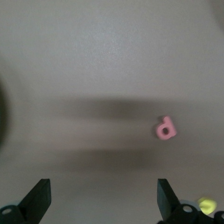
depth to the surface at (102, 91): 25.6 cm
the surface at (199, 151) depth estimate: 27.4 cm
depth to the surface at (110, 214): 29.6 cm
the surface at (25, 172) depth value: 28.0 cm
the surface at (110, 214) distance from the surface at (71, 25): 29.2 cm
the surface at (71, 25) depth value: 23.8 cm
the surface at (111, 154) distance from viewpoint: 27.5 cm
